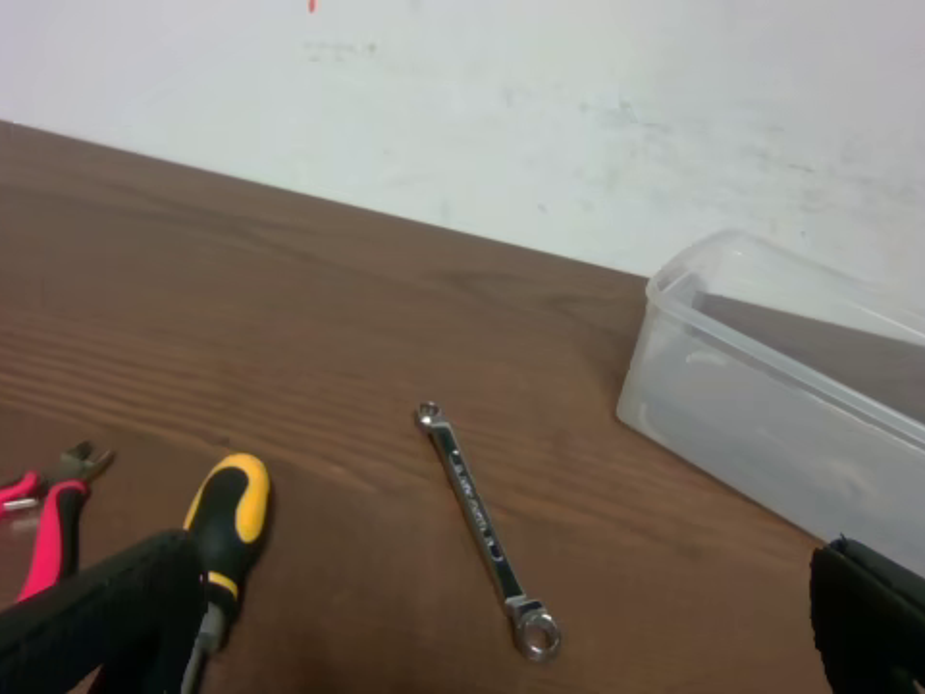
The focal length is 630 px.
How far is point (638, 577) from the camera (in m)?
0.312
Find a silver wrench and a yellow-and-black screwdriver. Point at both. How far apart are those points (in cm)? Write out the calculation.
Silver wrench: at (538, 637), depth ≈ 27.1 cm
Yellow-and-black screwdriver: at (226, 519), depth ≈ 25.2 cm
Offset in the image plane ≈ 13.9 cm
Depth offset = 27.1 - 25.2 = 1.9 cm
Distance = √(offset in the image plane² + depth offset²) = √(13.9² + 1.9²) = 14.0 cm
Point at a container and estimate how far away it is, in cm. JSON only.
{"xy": [889, 427], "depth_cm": 31.1}
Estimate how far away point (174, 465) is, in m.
0.301
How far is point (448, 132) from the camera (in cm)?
56.7
